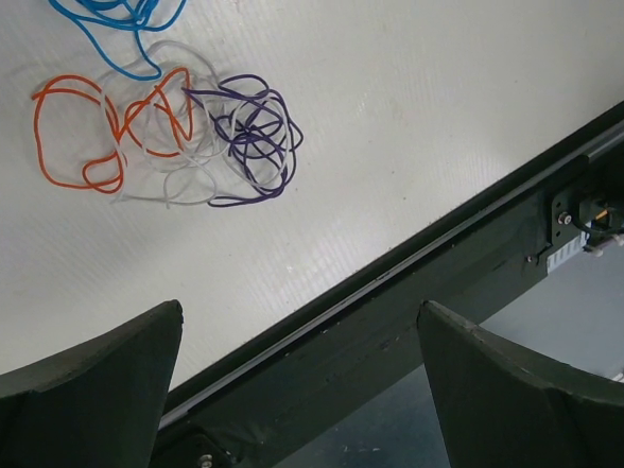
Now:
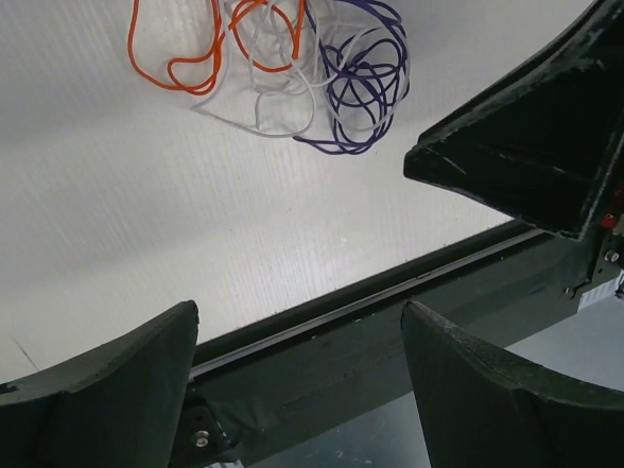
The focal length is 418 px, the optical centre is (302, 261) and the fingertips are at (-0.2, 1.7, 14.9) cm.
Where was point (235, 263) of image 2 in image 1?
[191, 311]
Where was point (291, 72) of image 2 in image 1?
[186, 153]
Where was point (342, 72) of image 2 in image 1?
[237, 137]
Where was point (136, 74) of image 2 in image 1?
[54, 185]
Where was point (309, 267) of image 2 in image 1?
[263, 298]
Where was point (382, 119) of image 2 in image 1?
[286, 165]
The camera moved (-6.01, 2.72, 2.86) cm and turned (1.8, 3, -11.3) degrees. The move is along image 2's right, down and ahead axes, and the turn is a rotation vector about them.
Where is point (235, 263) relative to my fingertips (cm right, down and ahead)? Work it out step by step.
In image 1: (191, 311)
Lens distortion: small
Without the rotation = (191, 311) rotated by (-1.8, -3, 11.3) degrees = (158, 300)
Disparity in x = 158 − 235 = -77 px
Pixels from centre = 158 − 302 = -144 px
Depth = (focal length × move right − pixels from centre × move ahead) / disparity = (418 × (-6.01) − (-144) × 2.86) / (-77) = (-2512.18 − (-411.84)) / (-77) = -2100.34 / (-77) = 27.3 cm
Right of the camera = (x − centre x) × depth / focal length = (235 − 302) × 27.3 / 418 = -4.4 cm
Down from the camera = (y − centre y) × depth / focal length = (263 − 261) × 27.3 / 418 = 0.1 cm
From the fingertips = (right, down, depth) − fingertips = (-4.4, 0.1, 27.3) − (-0.2, 1.7, 14.9) = (-4.2, -1.6, 12.4) cm
Between the fingers? no
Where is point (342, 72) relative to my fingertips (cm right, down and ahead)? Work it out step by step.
In image 1: (237, 137)
Lens distortion: small
Without the rotation = (237, 137) rotated by (-1.8, -3, 11.3) degrees = (240, 138)
Disparity in x = 240 − 342 = -102 px
Pixels from centre = 240 − 302 = -62 px
Depth = (focal length × move right − pixels from centre × move ahead) / disparity = (418 × (-6.01) − (-62) × 2.86) / (-102) = (-2512.18 − (-177.32)) / (-102) = -2334.86 / (-102) = 22.9 cm
Right of the camera = (x − centre x) × depth / focal length = (342 − 302) × 22.9 / 418 = 2.2 cm
Down from the camera = (y − centre y) × depth / focal length = (72 − 261) × 22.9 / 418 = -10.4 cm
From the fingertips = (right, down, depth) − fingertips = (2.2, -10.4, 22.9) − (-0.2, 1.7, 14.9) = (2.4, -12.1, 8.0) cm
Between the fingers? no
